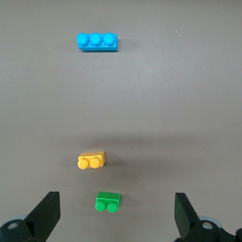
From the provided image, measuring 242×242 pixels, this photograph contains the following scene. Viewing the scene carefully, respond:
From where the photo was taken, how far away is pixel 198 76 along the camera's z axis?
19.81 inches

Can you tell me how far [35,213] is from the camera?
0.384 feet

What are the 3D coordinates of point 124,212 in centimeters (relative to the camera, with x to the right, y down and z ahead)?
(1.0, 26.7, 56.7)

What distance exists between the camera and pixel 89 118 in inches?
21.23

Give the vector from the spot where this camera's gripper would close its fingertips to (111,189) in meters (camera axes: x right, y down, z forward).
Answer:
(-0.024, 0.132, 0.397)

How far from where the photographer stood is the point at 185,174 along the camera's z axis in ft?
1.768

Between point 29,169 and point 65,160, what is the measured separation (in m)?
0.109

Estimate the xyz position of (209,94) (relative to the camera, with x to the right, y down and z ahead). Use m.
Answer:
(0.236, -0.072, 0.507)

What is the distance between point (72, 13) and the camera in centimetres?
50.7

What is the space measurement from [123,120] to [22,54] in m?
0.321

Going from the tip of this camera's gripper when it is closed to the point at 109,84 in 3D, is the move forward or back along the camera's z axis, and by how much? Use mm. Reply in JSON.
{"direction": "forward", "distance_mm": 360}

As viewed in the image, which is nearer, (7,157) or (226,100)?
(226,100)

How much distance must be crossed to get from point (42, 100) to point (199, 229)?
1.716ft

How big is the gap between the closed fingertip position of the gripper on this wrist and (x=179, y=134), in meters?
0.398

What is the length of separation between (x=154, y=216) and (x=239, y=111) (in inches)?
15.02

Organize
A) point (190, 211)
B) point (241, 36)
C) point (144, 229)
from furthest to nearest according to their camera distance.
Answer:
point (144, 229), point (241, 36), point (190, 211)

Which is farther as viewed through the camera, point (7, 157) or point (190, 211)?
point (7, 157)

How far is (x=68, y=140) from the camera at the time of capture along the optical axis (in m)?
0.552

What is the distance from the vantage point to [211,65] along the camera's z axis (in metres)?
0.497

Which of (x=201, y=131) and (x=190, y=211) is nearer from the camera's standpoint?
(x=190, y=211)

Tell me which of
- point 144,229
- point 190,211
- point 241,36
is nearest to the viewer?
point 190,211

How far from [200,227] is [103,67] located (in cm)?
47.0

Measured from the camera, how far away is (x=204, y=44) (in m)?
0.492

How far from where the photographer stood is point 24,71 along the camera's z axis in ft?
1.756

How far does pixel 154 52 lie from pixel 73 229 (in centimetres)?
55.7

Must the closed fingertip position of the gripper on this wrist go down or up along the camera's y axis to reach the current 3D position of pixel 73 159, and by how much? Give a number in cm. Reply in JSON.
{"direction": "down", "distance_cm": 4.5}

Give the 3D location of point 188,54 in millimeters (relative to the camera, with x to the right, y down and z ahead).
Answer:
(175, -172, 498)
